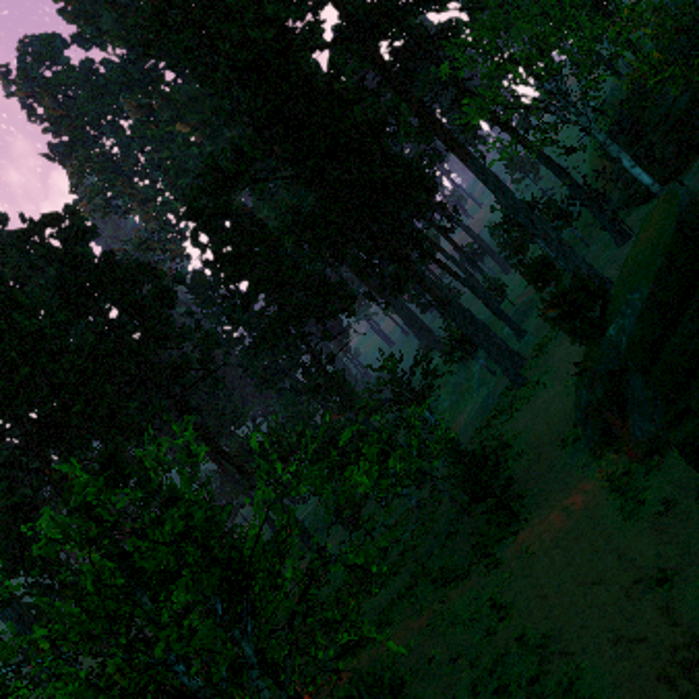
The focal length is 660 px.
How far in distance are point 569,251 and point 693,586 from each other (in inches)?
903

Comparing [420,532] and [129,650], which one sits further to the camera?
[420,532]

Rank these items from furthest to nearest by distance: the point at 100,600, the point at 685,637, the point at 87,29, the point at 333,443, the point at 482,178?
the point at 87,29, the point at 333,443, the point at 482,178, the point at 685,637, the point at 100,600

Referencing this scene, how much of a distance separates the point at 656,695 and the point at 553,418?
53.4ft

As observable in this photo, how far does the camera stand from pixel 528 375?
3721 centimetres

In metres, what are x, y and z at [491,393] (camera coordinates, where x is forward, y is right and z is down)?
(42.69, 9.21, 2.67)

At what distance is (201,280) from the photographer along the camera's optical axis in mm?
70191

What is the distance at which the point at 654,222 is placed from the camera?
19.9 m

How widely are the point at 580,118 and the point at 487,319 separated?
27.2 meters

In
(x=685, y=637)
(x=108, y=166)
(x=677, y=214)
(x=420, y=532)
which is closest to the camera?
(x=685, y=637)

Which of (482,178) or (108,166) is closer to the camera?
(482,178)

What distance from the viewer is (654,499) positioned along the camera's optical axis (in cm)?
1904

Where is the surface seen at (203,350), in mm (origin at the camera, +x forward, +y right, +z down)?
(48341, -9865, -307)

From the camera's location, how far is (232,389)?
77.1 metres

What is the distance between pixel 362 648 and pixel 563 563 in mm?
9331

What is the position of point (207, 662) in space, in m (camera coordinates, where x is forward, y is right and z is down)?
(37.66, -6.76, 15.27)

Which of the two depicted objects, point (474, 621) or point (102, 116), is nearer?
point (474, 621)

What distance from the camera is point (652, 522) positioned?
18152 millimetres

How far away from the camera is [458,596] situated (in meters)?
23.7

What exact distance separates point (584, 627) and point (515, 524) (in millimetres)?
7875

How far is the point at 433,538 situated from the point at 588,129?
76.9ft

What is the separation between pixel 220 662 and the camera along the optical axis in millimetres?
9695

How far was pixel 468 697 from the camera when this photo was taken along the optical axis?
61.7 ft
